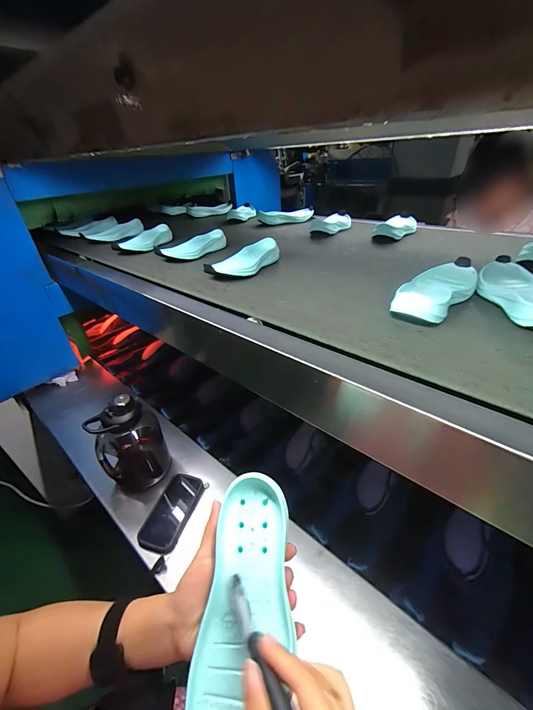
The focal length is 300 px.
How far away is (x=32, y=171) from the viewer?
2.579ft

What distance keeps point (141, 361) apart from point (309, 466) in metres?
0.852

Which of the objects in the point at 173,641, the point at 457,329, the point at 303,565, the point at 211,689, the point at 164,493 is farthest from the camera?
the point at 164,493

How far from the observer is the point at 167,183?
1122mm

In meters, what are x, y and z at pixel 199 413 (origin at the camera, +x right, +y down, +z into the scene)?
(-0.225, 0.195, 1.015)

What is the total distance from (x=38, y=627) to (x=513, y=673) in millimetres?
669

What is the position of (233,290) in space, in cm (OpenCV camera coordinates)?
(-6.3, -12.2, 57.4)

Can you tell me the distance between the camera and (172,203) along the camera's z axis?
1.349 metres

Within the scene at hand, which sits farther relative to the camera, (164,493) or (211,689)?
(164,493)

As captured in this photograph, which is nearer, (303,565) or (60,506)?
(303,565)

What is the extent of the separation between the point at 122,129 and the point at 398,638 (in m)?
0.742

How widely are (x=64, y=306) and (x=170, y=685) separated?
106.0 centimetres

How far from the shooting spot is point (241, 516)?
317mm

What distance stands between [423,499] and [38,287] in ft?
4.081

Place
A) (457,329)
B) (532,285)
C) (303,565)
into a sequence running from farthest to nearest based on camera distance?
(303,565) → (532,285) → (457,329)

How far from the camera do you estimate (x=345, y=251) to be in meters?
0.727

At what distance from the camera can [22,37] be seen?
21.8 cm

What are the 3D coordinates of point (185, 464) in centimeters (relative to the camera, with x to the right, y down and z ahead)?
(-20.6, 27.8, 77.1)

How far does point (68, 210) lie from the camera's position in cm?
100.7

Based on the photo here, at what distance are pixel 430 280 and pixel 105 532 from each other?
217.7 cm

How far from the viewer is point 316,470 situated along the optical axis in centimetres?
75.1

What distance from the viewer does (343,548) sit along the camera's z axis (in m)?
0.650

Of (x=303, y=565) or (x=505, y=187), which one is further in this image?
(x=505, y=187)
